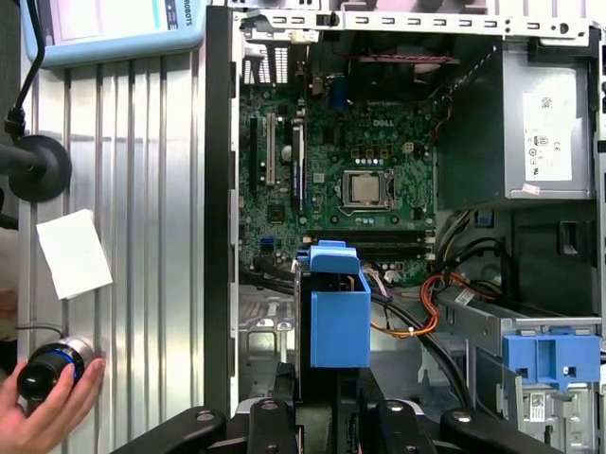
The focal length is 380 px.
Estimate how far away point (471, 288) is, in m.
0.418
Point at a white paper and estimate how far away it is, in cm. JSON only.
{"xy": [70, 243], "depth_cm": 45.7}
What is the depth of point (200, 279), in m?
0.461
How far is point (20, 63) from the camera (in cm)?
46.6
